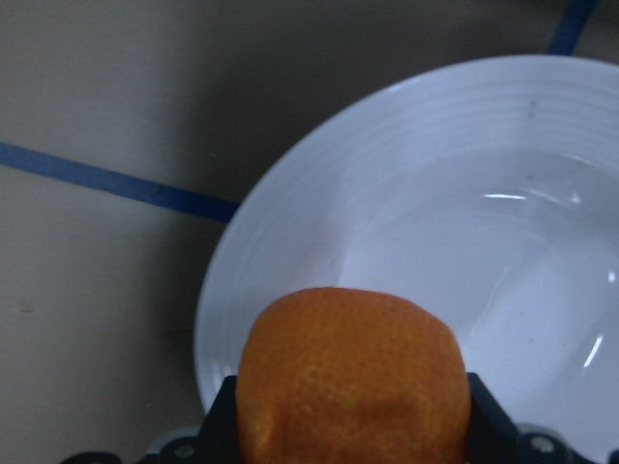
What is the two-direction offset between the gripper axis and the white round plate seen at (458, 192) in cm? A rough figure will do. The move is 4 cm to the right and 7 cm up.
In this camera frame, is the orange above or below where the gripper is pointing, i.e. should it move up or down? Up, toward the orange.
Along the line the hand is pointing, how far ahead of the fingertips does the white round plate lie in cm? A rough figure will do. Approx. 2 cm.
